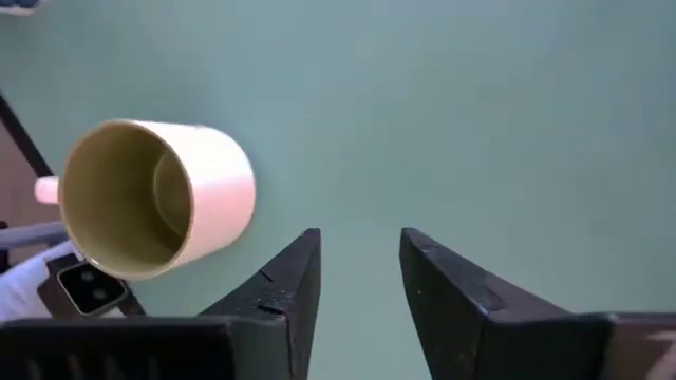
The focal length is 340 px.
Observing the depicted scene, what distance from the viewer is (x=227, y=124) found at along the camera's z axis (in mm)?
293

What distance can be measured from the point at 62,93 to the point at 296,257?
14.41 inches

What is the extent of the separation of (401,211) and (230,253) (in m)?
0.15

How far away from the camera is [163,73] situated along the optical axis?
0.985ft

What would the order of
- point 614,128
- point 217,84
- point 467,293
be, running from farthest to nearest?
point 217,84, point 614,128, point 467,293

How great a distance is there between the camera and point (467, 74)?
0.828ft

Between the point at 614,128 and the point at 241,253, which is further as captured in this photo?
the point at 241,253

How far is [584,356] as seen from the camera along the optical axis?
38mm

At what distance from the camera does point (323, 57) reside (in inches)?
10.68

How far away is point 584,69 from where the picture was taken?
0.24m

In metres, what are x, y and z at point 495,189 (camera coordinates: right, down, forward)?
(0.118, -0.001, 0.256)

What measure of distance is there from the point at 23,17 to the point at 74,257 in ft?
0.78

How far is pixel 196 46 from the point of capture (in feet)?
0.96

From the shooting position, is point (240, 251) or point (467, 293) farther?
point (240, 251)

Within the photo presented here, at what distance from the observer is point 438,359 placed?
7.8 cm

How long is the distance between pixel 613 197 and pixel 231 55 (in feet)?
1.02

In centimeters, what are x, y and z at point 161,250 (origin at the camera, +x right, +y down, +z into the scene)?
(-13.2, 4.4, 25.4)

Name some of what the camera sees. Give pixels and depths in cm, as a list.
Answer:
- mug (158, 201): 28.6 cm
